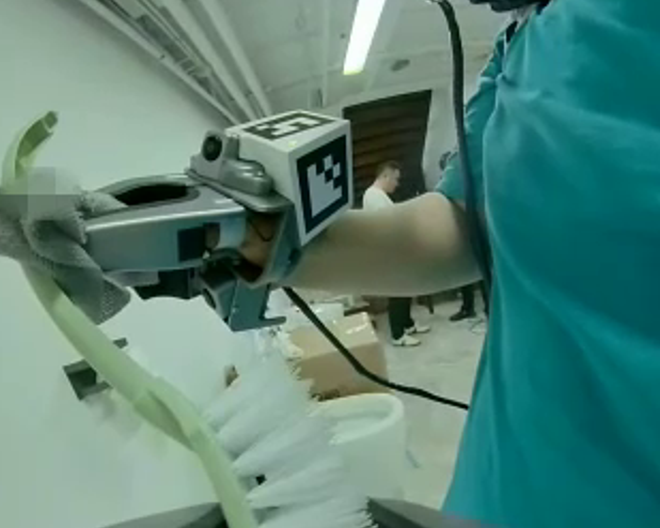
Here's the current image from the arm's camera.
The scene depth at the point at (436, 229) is 12.1 inches.
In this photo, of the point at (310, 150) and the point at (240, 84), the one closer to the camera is the point at (310, 150).
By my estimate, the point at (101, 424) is 25.9 inches from the camera.
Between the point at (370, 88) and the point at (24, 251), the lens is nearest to the point at (24, 251).
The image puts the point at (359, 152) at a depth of 193.8 inches.
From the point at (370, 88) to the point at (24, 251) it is 179.3 inches.
